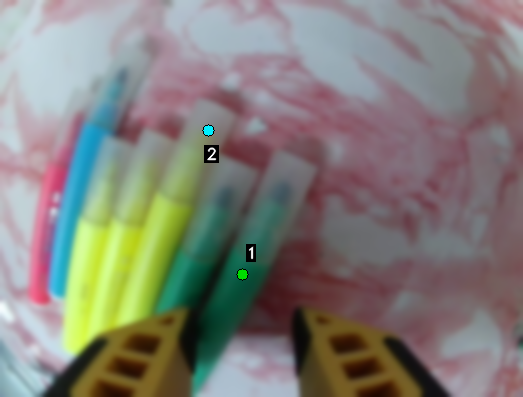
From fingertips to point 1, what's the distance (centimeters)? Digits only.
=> 2.1
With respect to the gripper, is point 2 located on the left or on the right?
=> left
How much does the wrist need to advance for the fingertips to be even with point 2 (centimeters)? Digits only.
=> 3.4
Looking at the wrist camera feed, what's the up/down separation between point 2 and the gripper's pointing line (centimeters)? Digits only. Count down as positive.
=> -6.0
